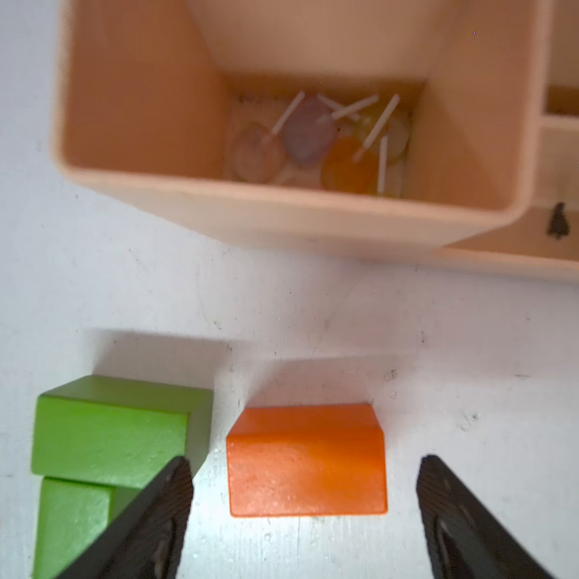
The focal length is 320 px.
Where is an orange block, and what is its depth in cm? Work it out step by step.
Location: (306, 455)
Endpoints: (228, 464), (384, 458)
Size in pixels = √((384 - 228)² + (464 - 458)²) = 156 px
Physical size ≈ 5.9 cm
Distance = focal length · physical size / size in pixels = 320 · 5.9 / 156 = 12.1 cm
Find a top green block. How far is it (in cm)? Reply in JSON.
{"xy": [113, 427], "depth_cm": 12.4}
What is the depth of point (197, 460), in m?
0.14
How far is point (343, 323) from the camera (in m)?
0.15
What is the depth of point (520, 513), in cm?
14.6
